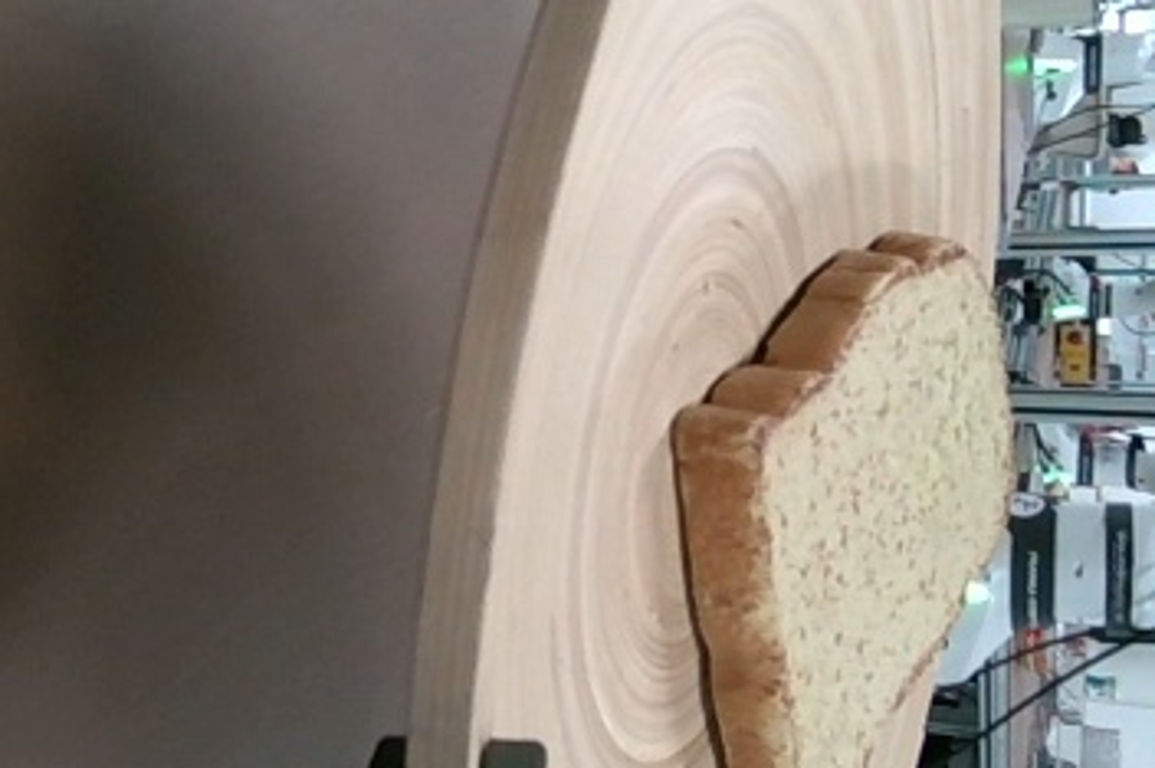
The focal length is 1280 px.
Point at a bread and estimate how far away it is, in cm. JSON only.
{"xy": [851, 516], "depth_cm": 26.6}
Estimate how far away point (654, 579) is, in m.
0.226
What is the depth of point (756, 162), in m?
0.231
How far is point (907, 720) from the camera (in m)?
0.335
